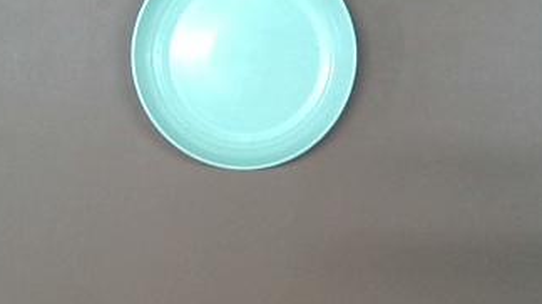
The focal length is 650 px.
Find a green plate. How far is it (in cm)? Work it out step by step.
Pixel: (241, 35)
Edges: (132, 55), (355, 55)
Size in pixels = 355 − 132 = 223 px
Physical size ≈ 19.7 cm
Distance from the camera = focal length × physical size ÷ size in pixels = 650 × 19.7 ÷ 223 = 57.4 cm
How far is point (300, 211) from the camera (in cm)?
61.8
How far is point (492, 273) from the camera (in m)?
0.623
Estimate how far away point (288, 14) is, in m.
0.584
